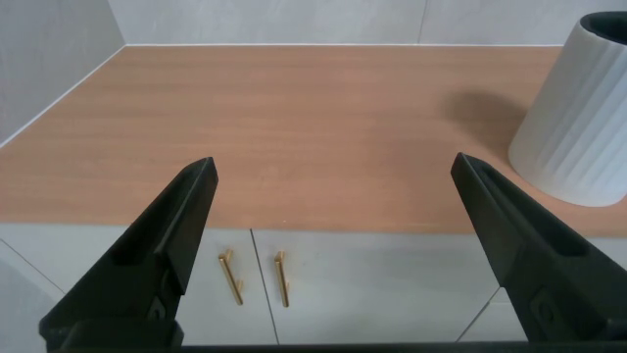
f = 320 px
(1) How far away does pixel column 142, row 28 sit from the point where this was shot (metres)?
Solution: 0.794 m
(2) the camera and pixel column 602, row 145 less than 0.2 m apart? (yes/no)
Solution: no
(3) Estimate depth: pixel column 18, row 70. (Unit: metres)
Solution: 0.549 m
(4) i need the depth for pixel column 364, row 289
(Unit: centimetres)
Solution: 53.3 cm
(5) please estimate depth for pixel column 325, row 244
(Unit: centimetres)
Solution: 41.5 cm
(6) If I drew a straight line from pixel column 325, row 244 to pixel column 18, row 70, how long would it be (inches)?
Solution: 23.8 in
